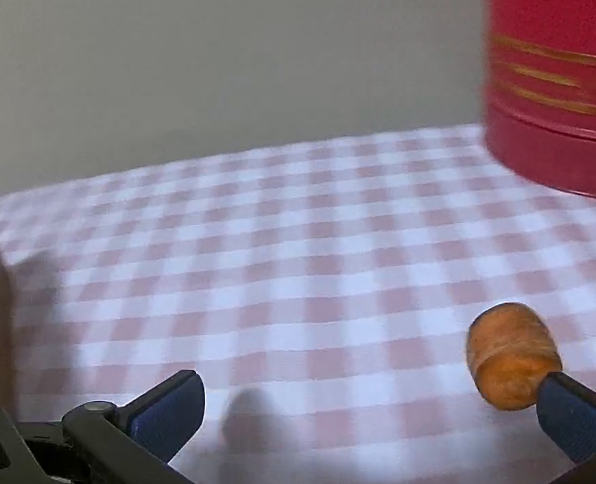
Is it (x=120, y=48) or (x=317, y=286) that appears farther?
(x=120, y=48)

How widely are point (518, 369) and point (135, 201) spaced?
0.26 m

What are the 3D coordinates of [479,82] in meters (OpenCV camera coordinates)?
(0.135, -0.123, 0.361)

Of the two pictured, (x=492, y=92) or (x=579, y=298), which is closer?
(x=579, y=298)

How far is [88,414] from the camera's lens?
0.10m

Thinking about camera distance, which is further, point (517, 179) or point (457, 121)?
point (457, 121)

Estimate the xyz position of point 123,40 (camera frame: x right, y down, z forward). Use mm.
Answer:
(-138, -153, 358)

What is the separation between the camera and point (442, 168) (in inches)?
11.61

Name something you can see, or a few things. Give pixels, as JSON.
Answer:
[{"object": "brownish-orange carrot chunk", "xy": [513, 354]}]

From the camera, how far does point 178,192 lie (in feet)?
1.06

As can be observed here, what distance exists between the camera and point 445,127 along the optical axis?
0.38m

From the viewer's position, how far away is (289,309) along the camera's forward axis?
0.21 m

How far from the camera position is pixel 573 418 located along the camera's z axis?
10.5cm

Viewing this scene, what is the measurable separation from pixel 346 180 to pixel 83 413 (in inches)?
8.95

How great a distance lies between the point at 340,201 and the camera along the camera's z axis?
11.01 inches

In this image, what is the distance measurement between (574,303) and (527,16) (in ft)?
0.50

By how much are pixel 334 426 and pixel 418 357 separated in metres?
0.04

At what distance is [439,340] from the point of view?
18.4 cm
